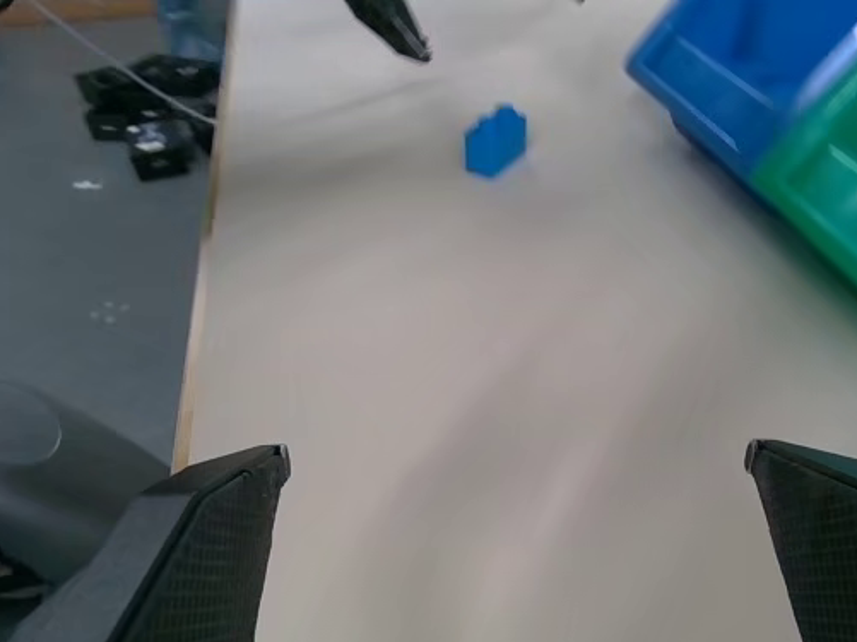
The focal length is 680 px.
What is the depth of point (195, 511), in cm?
6.9
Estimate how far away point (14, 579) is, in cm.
35.1
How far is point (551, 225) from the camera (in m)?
0.276
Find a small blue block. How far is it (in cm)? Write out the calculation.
Position in the image: (496, 137)
Opposite edges: (465, 168), (523, 117)
Apparent span = √((523 - 465)² + (168 - 117)²) = 77 px
True span ≈ 3.6 cm
Depth = focal length · true span / apparent span = 680 · 3.6 / 77 = 31.8 cm
